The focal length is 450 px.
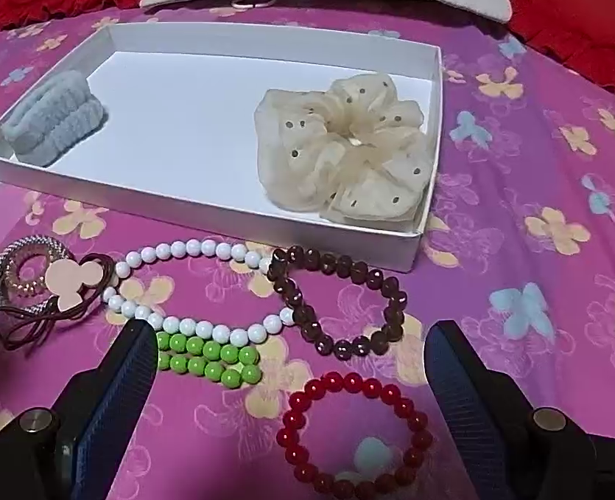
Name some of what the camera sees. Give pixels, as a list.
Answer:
- red bracelet [354,433]

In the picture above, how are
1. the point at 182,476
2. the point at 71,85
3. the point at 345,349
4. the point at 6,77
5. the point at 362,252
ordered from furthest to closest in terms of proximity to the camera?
the point at 6,77 > the point at 71,85 > the point at 362,252 > the point at 345,349 > the point at 182,476

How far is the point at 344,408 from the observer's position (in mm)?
204

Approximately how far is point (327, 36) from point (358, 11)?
0.439 ft

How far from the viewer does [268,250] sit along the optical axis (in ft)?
0.855

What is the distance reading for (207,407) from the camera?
0.205m

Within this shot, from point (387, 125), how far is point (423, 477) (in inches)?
8.24

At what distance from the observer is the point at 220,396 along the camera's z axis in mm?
209

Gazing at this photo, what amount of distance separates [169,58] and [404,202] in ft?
0.965

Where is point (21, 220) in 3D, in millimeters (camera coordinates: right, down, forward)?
(-205, -17, 280)

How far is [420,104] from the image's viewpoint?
13.53 inches

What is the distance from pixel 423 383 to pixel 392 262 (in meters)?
0.068

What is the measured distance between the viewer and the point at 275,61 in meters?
0.386

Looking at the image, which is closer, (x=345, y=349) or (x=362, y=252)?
(x=345, y=349)

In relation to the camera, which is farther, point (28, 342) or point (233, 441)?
point (28, 342)

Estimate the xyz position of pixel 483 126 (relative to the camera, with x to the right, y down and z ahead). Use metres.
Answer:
(0.137, -0.093, 0.324)

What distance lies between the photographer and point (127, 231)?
27.3 centimetres

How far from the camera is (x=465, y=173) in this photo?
29.3 cm
